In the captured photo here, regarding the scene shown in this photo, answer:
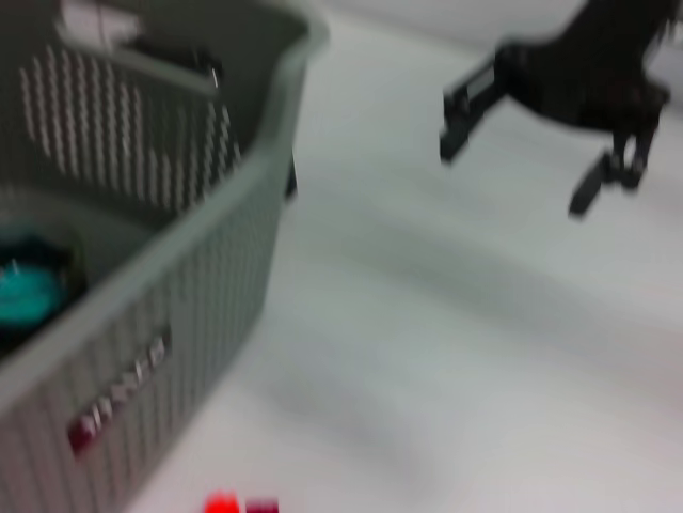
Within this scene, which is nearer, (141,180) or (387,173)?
(141,180)

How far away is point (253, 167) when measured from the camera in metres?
0.292

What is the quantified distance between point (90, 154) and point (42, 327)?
0.408 feet

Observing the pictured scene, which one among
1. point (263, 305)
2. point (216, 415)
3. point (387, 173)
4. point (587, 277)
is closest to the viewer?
point (216, 415)

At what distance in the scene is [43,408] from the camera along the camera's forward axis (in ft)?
0.667

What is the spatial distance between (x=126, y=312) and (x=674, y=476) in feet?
1.077

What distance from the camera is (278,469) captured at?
13.50 inches

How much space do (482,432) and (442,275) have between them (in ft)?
0.461

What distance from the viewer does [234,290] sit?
333 mm

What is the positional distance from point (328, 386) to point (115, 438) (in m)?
0.154

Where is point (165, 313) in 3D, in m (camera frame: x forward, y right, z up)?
(0.260, -0.067, -0.021)

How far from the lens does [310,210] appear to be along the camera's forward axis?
1.745 feet

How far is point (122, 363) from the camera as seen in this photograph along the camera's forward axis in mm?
240

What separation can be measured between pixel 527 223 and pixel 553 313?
11.5cm

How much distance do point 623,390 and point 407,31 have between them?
57.4 cm

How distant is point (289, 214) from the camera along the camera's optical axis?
0.520 m

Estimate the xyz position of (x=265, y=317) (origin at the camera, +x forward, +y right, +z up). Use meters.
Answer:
(0.425, -0.045, -0.037)

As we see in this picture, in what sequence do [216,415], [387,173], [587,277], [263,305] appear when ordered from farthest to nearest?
[387,173] > [587,277] > [263,305] > [216,415]

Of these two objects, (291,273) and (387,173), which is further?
(387,173)

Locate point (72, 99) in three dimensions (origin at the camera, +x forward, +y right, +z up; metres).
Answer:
(0.414, -0.165, 0.102)

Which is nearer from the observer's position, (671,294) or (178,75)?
(178,75)

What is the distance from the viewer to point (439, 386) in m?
0.405

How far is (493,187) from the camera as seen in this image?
1.998ft
